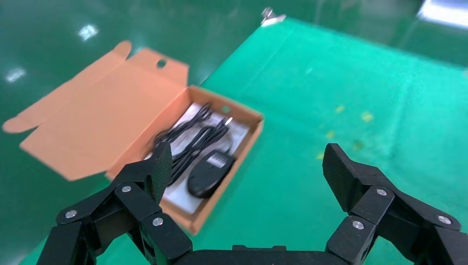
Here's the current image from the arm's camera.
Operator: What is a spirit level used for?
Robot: A spirit level is used to check whether a surface is perfectly horizontal or vertical.
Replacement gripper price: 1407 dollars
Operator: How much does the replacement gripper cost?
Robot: 1407 dollars
Operator: Before I go further, how long is the mouse at pixel x=210, y=172? In cm, please. Just the number.
Robot: 8.6
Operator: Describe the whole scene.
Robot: An open cardboard box holding black cables and a rounded black item sits on a green surface. A shiny dark green floor is visible behind it, and two black gripper fingers reach in from the bottom of the photo.
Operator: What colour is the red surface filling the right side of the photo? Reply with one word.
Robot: Green
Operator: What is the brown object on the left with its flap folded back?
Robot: It is an open cardboard box.
